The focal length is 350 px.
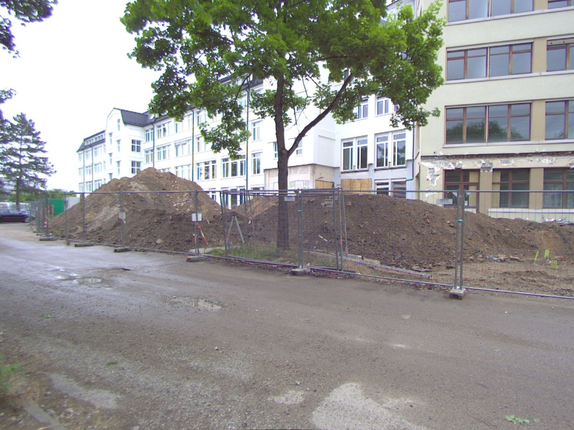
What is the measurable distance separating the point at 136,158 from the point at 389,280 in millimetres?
67397

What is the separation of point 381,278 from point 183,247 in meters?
7.34

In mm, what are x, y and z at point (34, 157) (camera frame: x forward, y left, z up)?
(54267, 39151, 8640)

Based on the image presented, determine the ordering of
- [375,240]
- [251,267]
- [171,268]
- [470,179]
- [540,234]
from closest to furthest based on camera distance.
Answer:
1. [171,268]
2. [251,267]
3. [375,240]
4. [540,234]
5. [470,179]

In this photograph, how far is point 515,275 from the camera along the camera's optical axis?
28.5 ft

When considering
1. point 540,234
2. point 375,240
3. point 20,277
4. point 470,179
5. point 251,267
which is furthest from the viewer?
point 470,179

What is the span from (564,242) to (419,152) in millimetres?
12544

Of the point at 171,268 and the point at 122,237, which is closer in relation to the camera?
the point at 171,268

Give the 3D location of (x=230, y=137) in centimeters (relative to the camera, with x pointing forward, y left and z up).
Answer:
(1416, 228, 299)

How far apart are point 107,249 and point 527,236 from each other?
620 inches

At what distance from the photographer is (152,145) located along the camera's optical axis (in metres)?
63.9

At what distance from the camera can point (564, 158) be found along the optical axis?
22628mm

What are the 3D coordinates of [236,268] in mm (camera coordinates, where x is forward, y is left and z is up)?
(8791, 1262, -1294)

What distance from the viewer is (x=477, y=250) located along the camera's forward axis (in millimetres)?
12548

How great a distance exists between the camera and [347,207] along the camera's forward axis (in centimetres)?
1359

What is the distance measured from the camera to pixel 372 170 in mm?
33591

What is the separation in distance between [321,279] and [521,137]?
22.3m

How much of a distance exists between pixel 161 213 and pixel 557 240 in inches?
626

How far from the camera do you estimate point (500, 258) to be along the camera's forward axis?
1217cm

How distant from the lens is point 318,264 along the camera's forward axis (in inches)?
348

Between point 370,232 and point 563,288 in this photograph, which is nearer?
point 563,288

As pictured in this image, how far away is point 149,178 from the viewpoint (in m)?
22.8

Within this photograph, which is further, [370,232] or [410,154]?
[410,154]
